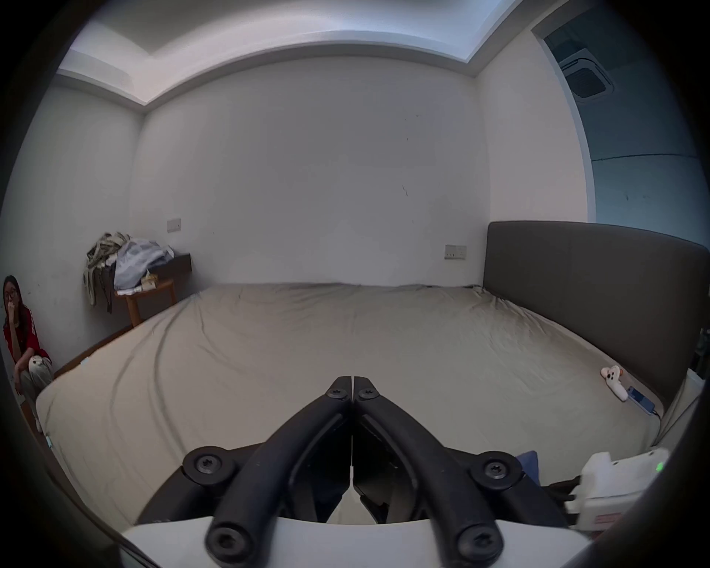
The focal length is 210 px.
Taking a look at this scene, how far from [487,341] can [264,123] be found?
1.810 m

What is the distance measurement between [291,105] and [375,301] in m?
1.457

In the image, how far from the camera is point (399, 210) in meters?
1.291

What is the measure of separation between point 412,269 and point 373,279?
27.1 centimetres

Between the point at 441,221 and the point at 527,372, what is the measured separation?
1.108 meters

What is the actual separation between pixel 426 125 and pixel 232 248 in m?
1.615

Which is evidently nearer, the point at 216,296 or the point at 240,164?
the point at 216,296

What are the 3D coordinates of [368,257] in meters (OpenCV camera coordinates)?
(0.085, -0.182, 1.358)

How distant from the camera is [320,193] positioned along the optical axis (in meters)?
1.253

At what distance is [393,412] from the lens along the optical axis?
2.87 inches

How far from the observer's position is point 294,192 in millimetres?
1242

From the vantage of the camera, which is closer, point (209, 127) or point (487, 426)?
point (487, 426)

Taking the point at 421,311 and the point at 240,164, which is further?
the point at 240,164

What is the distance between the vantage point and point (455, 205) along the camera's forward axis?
1.285 m

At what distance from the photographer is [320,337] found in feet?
2.288

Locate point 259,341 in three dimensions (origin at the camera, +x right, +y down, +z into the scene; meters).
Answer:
(-0.321, 0.185, 0.639)

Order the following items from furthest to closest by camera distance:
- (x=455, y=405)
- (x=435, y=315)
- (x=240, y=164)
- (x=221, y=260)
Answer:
1. (x=221, y=260)
2. (x=240, y=164)
3. (x=435, y=315)
4. (x=455, y=405)

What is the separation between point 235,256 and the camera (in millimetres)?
1324

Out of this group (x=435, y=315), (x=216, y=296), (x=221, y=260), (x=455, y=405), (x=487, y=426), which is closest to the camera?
(x=487, y=426)

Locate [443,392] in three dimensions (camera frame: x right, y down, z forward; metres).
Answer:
(0.208, 0.253, 0.428)

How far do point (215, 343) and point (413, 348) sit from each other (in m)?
0.656

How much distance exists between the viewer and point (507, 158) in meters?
1.000

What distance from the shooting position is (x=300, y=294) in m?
1.159
